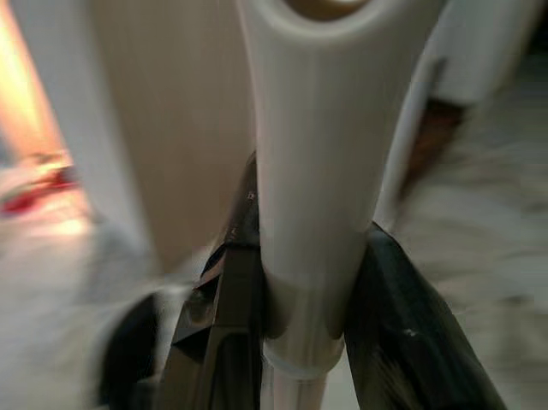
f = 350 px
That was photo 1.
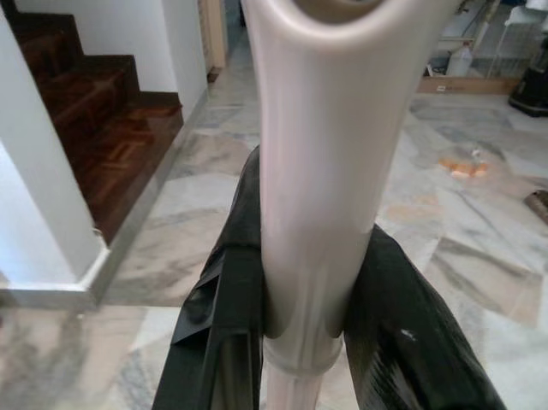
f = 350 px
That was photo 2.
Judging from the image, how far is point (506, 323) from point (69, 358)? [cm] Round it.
113 cm

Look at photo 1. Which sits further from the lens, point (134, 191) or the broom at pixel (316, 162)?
Point (134, 191)

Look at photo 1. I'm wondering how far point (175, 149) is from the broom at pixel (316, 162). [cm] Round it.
87 cm

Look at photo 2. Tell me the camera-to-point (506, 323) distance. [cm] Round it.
93 cm

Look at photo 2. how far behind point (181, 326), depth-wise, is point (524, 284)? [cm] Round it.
97 cm

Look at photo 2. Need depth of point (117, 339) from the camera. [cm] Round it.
88 cm

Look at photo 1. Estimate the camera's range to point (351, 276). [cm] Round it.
7 cm

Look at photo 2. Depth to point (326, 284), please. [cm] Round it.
7 cm

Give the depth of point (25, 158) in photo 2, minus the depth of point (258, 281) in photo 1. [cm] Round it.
64 cm

